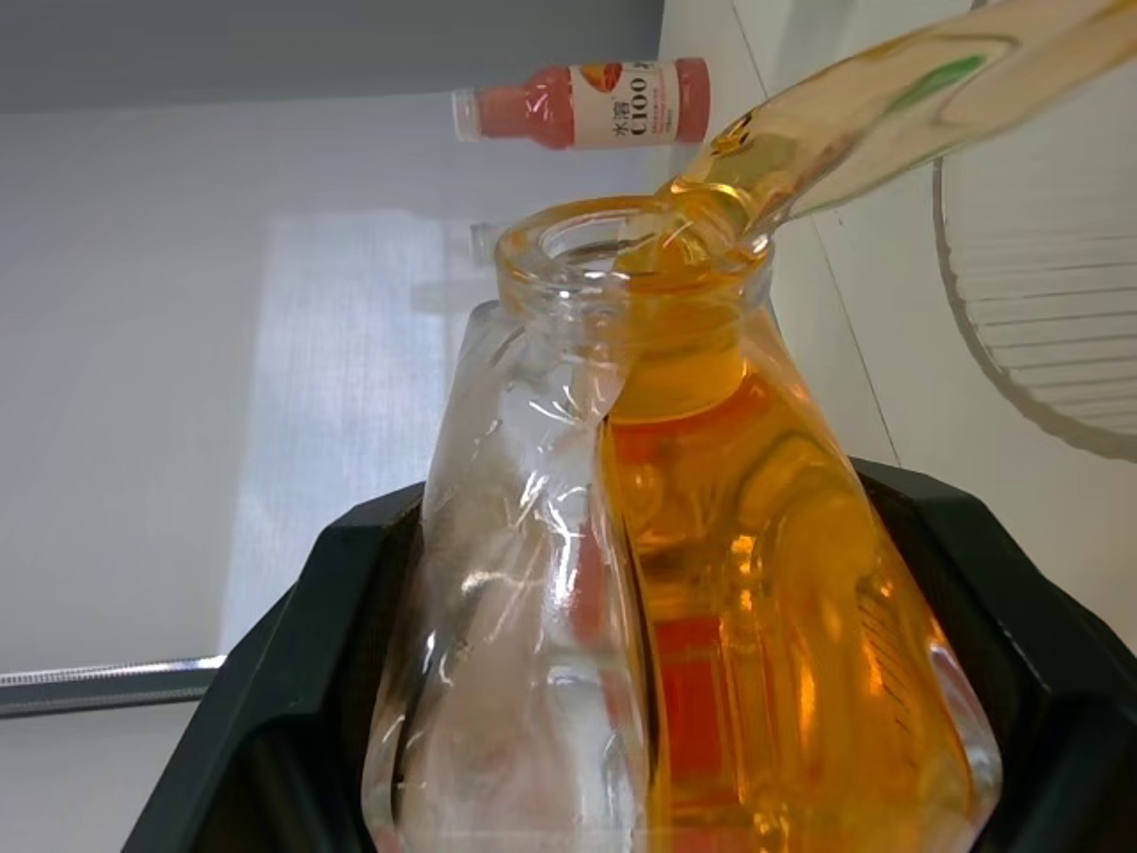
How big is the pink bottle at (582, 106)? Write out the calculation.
True span ≈ 19.5 cm
Edges: (456, 113), (709, 100)
Apparent span = sqrt((709 - 456)^2 + (113 - 100)^2) = 253 px
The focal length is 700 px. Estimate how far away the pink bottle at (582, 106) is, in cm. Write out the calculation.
Depth = focal length * true span / apparent span = 700 * 19.5 / 253 = 54.0 cm
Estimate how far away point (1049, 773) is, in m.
0.060
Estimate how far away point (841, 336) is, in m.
0.345
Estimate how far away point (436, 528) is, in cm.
7.7
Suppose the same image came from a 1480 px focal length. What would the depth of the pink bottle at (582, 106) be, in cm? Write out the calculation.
Depth = focal length * true span / apparent span = 1480 * 19.5 / 253 = 114.1 cm
